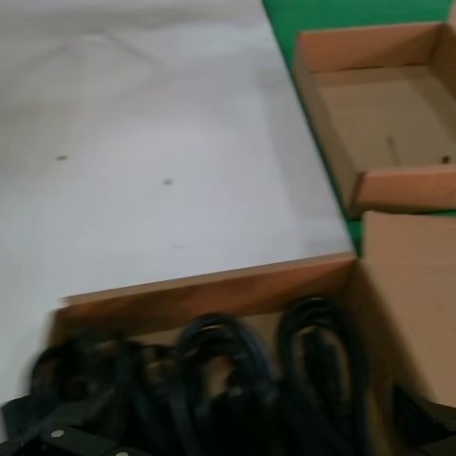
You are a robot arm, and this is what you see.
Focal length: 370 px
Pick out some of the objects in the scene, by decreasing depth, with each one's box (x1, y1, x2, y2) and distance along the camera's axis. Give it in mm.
- black coiled cable: [278, 296, 372, 456]; 220 mm
- black coiled cable: [20, 339, 81, 427]; 190 mm

